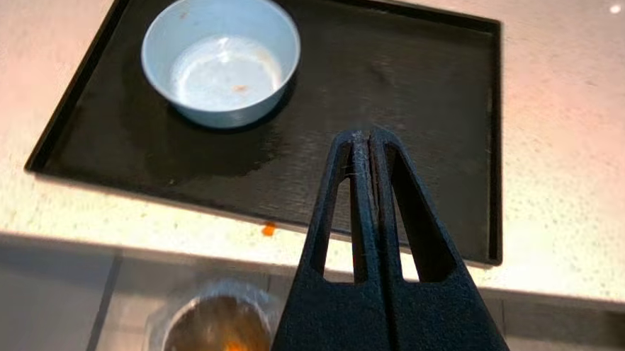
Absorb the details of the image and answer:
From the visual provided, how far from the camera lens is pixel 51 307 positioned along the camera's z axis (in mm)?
824

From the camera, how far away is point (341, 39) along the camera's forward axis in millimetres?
441

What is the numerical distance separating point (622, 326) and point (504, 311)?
1.060 ft

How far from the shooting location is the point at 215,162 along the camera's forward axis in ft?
1.23

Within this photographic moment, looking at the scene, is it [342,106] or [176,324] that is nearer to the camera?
[342,106]

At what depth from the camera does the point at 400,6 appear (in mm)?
451

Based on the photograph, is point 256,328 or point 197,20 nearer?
point 197,20

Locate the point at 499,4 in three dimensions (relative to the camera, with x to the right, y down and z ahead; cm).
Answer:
(20.5, -18.8, 49.3)

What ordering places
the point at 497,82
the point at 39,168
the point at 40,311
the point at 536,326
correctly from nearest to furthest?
the point at 39,168, the point at 497,82, the point at 40,311, the point at 536,326

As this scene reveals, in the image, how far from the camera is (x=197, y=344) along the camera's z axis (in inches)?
35.44

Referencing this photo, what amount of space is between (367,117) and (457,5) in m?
0.19

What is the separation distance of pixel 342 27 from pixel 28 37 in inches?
11.40

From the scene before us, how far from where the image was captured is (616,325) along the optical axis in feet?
3.89

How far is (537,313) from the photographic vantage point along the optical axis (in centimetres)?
118.4

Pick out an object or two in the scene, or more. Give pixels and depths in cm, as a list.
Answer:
- trash bin [217, 346]: 91.0 cm

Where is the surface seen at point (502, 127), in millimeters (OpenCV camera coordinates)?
(179, -45, 426)

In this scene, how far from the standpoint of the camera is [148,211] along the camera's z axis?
0.36 metres

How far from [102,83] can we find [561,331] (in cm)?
122.8
